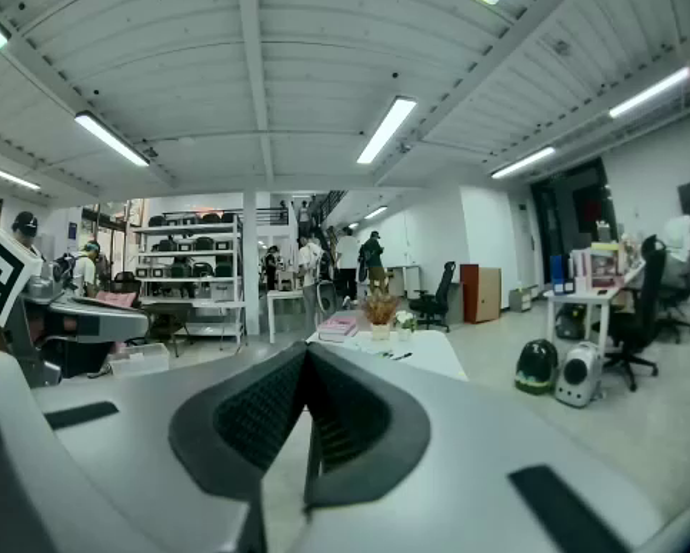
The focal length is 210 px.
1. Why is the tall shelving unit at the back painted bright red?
It isn't red; the shelving unit at the back is white.
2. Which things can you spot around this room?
I can see tables, office chairs, a white shelving unit, potted plants, two backpacks, storage bins, ceiling lights and several people.
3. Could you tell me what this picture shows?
It shows a wide-angle view over a gripper into a bright white workspace, with people standing toward the back and desks and chairs on the right.
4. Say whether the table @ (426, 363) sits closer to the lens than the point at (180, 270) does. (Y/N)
Y
